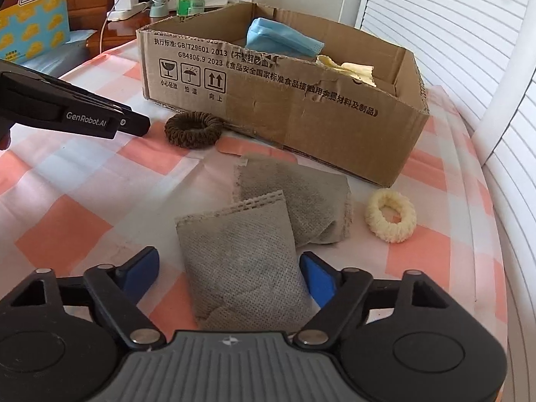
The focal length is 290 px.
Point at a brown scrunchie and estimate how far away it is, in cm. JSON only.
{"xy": [187, 130], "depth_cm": 22.6}
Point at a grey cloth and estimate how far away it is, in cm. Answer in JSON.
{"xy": [246, 283], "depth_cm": 13.5}
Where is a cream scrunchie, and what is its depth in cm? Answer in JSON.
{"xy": [391, 232], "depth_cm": 16.8}
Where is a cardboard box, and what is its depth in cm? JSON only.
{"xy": [355, 126], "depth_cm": 18.6}
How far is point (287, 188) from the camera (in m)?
0.17
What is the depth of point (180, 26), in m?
0.27
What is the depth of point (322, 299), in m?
0.11
